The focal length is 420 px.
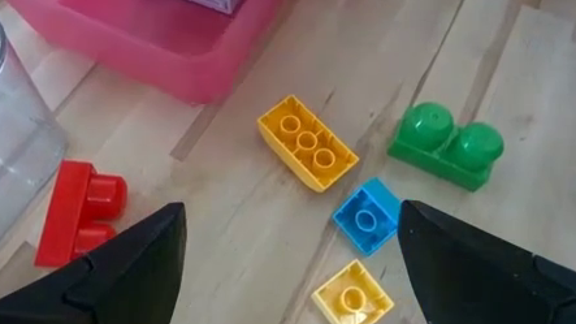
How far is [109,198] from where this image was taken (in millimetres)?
248

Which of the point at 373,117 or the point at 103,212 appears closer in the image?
the point at 103,212

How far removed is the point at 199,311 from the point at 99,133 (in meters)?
0.142

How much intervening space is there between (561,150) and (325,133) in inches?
6.75

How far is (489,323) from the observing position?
0.076 metres

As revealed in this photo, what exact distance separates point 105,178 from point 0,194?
80 mm

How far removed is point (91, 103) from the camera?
298mm

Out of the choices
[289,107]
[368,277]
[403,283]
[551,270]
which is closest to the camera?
[551,270]

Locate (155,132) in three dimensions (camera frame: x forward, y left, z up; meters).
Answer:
(0.293, 0.095, 0.021)

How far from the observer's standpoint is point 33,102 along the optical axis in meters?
0.238

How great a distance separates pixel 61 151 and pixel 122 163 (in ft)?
0.146

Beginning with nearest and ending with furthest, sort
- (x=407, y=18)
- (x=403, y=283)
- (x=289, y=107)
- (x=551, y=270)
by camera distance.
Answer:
(x=551, y=270), (x=403, y=283), (x=289, y=107), (x=407, y=18)

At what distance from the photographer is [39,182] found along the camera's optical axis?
10.64 inches

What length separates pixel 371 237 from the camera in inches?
10.08

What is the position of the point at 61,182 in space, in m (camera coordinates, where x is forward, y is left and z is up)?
(0.241, 0.134, -0.012)

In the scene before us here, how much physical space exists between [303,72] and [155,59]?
0.116 m

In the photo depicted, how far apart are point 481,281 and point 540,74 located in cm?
31.6

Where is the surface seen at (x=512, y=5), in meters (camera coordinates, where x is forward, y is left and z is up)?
(0.363, -0.189, 0.132)

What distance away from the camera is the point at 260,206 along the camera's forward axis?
0.277 m

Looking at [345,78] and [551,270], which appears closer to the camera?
[551,270]

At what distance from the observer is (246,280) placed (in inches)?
10.15

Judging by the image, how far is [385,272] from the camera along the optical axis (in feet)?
0.874
